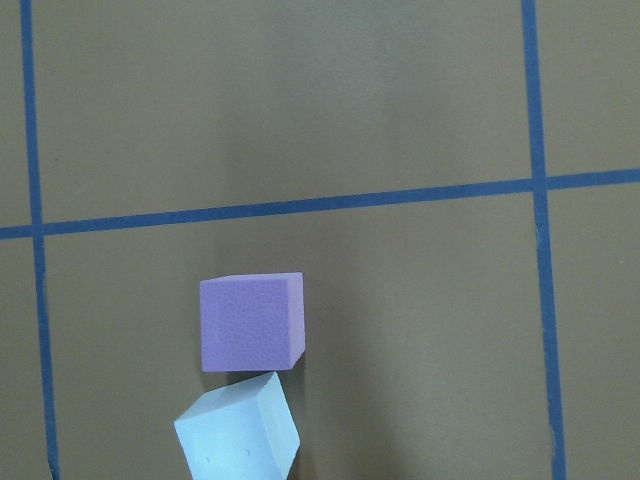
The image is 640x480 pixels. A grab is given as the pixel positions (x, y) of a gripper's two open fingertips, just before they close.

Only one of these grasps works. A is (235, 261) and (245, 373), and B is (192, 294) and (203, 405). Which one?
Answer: A

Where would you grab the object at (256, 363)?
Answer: [[244, 376], [254, 258]]

